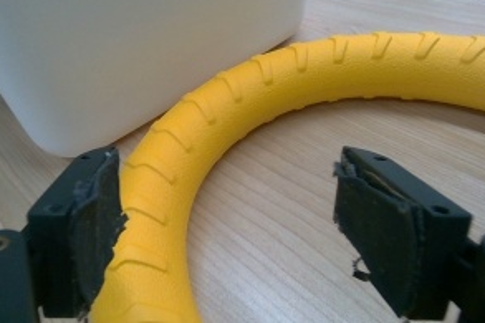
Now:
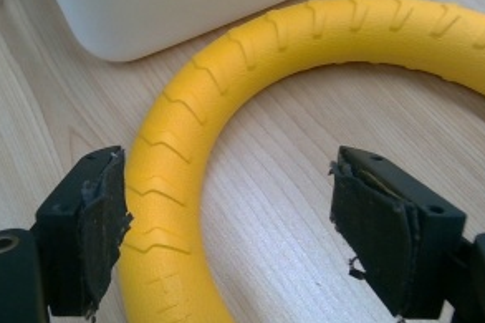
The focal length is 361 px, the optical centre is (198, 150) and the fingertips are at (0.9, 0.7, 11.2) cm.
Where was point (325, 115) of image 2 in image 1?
[302, 157]
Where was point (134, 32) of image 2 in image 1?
[90, 119]
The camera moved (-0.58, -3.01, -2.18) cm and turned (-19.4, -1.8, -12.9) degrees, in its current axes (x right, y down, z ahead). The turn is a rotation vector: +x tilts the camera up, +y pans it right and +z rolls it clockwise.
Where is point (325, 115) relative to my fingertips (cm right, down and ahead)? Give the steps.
Same point in image 1: (302, 157)
Lens distortion: small
Without the rotation = (302, 157) rotated by (19.4, 1.8, 12.9) degrees = (329, 58)
Parallax in y = 58 − 115 = -57 px
Pixels from centre = 58 − 150 = -92 px
Depth = (focal length × move down − pixels from centre × move ahead) / parallax = (361 × (-3.01) − (-92) × (-2.18)) / (-57) = (-1086.61 − 200.56) / (-57) = -1287.17 / (-57) = 22.6 cm
Right of the camera = (x − centre x) × depth / focal length = (325 − 198) × 22.6 / 361 = 8.0 cm
Down from the camera = (y − centre y) × depth / focal length = (115 − 150) × 22.6 / 361 = -2.2 cm
From the fingertips = (right, down, depth) − fingertips = (8.0, -2.2, 22.6) − (0.9, 0.7, 11.2) = (7.1, -2.9, 11.4) cm
Between the fingers? no
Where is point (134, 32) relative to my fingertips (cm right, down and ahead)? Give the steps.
Same point in image 1: (90, 119)
Lens distortion: small
Without the rotation = (90, 119) rotated by (19.4, 1.8, 12.9) degrees = (117, -37)
Parallax in y = -37 − 32 = -69 px
Pixels from centre = -37 − 150 = -187 px
Depth = (focal length × move down − pixels from centre × move ahead) / parallax = (361 × (-3.01) − (-187) × (-2.18)) / (-69) = (-1086.61 − 407.66) / (-69) = -1494.27 / (-69) = 21.7 cm
Right of the camera = (x − centre x) × depth / focal length = (134 − 198) × 21.7 / 361 = -3.8 cm
Down from the camera = (y − centre y) × depth / focal length = (32 − 150) × 21.7 / 361 = -7.1 cm
From the fingertips = (right, down, depth) − fingertips = (-3.8, -7.1, 21.7) − (0.9, 0.7, 11.2) = (-4.7, -7.8, 10.5) cm
Between the fingers? no
